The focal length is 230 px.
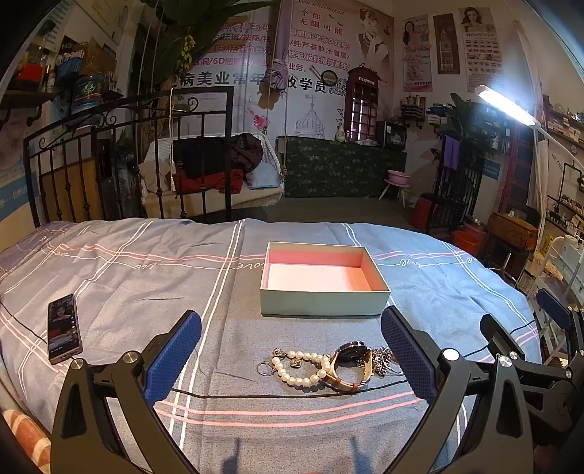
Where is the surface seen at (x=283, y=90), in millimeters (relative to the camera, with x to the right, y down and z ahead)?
(-91, -1778, 2112)

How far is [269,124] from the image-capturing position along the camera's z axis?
2.561 metres

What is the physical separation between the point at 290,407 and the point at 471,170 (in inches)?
115.13

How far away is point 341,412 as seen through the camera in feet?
0.607

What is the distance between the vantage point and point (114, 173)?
4.228ft

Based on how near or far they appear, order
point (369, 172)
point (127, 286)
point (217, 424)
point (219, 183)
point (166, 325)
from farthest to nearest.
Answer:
1. point (369, 172)
2. point (219, 183)
3. point (127, 286)
4. point (166, 325)
5. point (217, 424)

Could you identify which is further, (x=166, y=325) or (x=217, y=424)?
(x=166, y=325)

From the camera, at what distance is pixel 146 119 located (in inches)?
29.30

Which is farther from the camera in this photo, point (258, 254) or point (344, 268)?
point (258, 254)

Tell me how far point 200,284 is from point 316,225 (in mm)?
383

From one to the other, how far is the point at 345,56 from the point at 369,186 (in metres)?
2.045

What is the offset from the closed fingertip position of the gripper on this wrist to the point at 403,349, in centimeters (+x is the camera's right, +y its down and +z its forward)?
(4.8, 0.9, -5.2)

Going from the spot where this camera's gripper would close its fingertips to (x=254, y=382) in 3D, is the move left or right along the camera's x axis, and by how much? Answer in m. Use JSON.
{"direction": "left", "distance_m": 0.042}

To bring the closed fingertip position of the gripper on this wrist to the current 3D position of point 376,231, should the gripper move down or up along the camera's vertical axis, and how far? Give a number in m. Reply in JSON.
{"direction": "up", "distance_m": 0.076}

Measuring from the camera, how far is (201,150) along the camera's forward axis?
156.7 centimetres

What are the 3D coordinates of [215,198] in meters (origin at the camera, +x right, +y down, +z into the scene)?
(-0.541, -0.332, 1.498)

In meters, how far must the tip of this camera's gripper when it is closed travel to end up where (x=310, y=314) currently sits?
0.217

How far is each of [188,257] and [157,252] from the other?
94 millimetres

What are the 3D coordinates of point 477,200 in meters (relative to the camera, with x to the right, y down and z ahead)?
(2.274, -0.554, 2.007)

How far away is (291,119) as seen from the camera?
2.625 meters

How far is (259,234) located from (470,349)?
0.541m

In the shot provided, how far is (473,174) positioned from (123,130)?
4.033m

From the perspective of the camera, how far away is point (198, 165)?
152.3 centimetres

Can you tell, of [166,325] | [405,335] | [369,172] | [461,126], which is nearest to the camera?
[405,335]

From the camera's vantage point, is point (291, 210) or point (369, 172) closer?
point (291, 210)

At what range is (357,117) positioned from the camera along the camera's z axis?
9.244 feet

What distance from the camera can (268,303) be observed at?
0.323m
